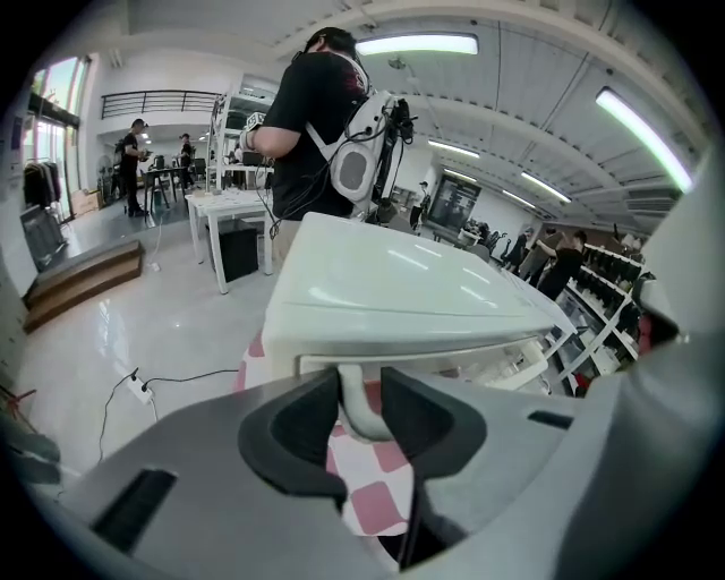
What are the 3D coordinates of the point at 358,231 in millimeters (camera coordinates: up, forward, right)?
(74, 222, -2)

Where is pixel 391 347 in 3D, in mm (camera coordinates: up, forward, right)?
(-39, 104, 20)

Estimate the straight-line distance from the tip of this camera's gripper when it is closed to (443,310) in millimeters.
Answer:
71

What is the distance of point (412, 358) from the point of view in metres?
0.109

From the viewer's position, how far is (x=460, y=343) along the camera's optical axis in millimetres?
118

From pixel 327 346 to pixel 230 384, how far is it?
1.083 metres

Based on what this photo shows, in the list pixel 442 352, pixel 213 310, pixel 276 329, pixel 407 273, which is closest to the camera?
pixel 276 329

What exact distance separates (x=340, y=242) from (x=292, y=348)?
4.54 inches

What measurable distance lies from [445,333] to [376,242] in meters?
0.130

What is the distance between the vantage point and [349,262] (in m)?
0.148

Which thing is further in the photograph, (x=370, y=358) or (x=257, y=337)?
(x=257, y=337)

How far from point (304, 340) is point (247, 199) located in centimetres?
161.8

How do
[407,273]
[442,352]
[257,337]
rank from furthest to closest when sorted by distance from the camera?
[257,337]
[407,273]
[442,352]

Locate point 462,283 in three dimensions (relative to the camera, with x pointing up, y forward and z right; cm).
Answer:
(0.3, 17.4, 11.5)

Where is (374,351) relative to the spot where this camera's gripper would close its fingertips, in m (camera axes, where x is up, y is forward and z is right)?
(0.012, -0.007, 0.001)

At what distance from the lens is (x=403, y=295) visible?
13.2 cm

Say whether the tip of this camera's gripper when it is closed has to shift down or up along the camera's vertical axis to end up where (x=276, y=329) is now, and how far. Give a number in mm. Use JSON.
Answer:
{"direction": "up", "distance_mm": 29}

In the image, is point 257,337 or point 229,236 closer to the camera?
point 257,337

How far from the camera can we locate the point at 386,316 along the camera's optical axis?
11.2 cm

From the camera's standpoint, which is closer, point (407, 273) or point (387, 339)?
point (387, 339)

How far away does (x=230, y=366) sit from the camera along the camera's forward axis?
0.822m

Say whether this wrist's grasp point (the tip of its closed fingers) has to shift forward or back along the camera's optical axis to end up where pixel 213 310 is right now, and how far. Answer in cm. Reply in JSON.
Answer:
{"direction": "forward", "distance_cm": 97.6}

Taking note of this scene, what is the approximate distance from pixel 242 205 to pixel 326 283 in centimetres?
141.8

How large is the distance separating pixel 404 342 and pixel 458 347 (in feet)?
0.168

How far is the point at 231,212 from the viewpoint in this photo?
102.9 centimetres

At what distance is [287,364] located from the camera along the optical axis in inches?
3.89

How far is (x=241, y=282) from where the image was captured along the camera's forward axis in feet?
4.706
